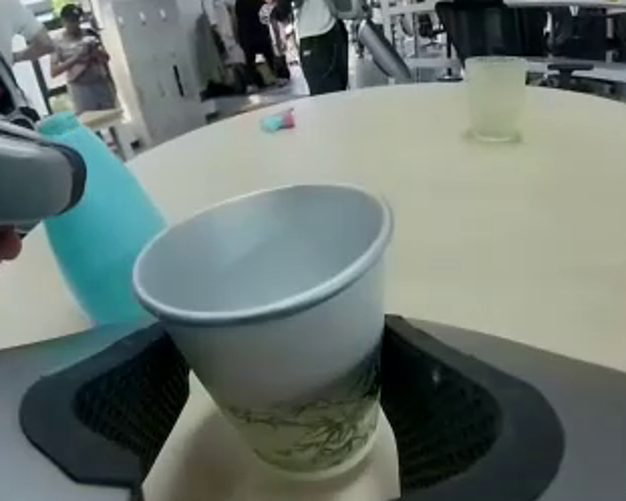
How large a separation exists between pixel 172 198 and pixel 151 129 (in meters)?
3.703

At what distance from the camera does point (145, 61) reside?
9.175ft

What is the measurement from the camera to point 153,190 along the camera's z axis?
37.4 centimetres

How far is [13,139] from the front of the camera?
0.063 meters

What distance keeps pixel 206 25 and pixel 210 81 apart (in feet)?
2.804

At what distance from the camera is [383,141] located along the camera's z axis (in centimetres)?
38.9

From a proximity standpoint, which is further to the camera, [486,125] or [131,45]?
[131,45]

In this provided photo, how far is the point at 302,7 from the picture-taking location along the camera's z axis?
1.210 metres

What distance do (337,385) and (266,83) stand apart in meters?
4.986

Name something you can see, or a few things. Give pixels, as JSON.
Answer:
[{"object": "cup", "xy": [278, 314]}]

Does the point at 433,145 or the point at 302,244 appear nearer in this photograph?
the point at 302,244

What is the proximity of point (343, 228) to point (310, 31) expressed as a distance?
159.9cm

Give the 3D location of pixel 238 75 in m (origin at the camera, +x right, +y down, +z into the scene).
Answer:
(-1.104, -2.600, 3.942)

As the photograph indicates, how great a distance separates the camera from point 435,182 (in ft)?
0.944

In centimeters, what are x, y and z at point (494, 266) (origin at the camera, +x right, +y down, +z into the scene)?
(11.9, 1.5, 19.2)

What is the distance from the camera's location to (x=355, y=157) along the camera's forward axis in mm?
360

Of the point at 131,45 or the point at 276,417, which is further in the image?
the point at 131,45

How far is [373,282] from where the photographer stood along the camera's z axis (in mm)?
77
